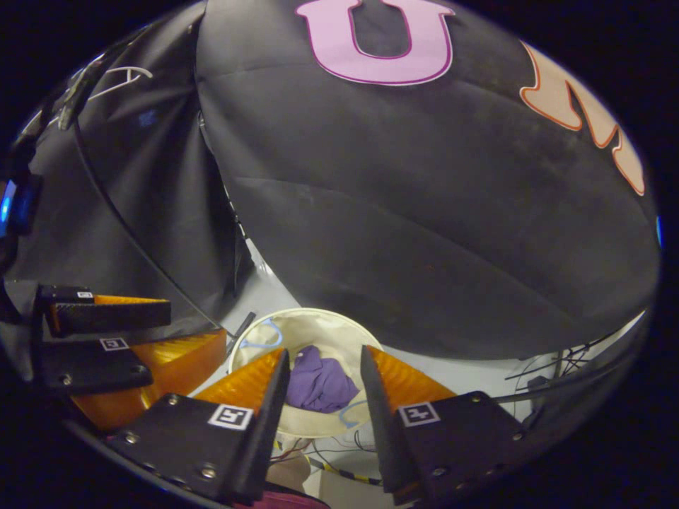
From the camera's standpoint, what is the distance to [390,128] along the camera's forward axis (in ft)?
1.096

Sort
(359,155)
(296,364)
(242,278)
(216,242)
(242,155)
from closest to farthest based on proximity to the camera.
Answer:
1. (359,155)
2. (242,155)
3. (296,364)
4. (216,242)
5. (242,278)

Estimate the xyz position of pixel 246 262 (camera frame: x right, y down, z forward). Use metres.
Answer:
(-0.473, 0.046, 1.084)

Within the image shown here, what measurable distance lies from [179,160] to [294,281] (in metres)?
0.664

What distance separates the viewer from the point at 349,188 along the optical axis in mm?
474

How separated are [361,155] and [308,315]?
0.434 metres

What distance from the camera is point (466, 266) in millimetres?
455

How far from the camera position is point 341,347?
2.075 ft

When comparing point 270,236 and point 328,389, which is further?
point 270,236

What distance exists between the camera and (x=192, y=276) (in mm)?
730

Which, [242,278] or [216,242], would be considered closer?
[216,242]

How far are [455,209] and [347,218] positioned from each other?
0.252 metres

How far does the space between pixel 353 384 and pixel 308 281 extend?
1.486 feet

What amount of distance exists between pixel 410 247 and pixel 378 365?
0.417 m

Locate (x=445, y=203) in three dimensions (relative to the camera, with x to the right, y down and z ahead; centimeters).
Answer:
(20.5, -11.0, 39.1)

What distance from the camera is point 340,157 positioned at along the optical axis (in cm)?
42.5

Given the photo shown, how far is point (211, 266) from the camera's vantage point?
32.17 inches

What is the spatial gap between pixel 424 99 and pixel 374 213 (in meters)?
0.298

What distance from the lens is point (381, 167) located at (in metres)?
0.403

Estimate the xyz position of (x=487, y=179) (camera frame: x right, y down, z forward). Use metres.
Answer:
(0.258, -0.146, 0.311)

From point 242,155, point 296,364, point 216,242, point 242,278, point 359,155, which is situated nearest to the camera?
point 359,155

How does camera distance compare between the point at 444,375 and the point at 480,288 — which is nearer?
the point at 480,288

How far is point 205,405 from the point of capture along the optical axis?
0.195ft
